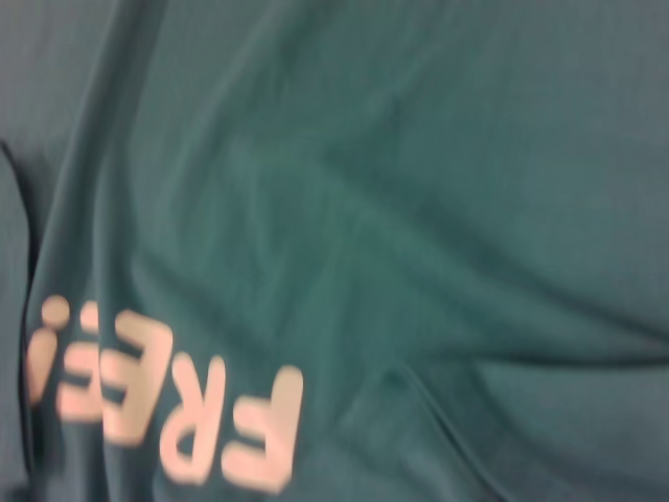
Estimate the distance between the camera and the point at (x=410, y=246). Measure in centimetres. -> Approximately 25.7 cm.
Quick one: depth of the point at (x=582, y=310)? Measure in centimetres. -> Approximately 22.4 cm.
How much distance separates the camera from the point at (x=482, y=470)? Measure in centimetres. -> Approximately 22.3 cm.
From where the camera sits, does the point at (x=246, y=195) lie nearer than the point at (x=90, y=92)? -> Yes.
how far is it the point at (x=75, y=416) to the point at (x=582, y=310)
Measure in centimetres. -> Approximately 23.2 cm.
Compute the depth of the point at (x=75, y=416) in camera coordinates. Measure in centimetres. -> Approximately 30.3 cm.
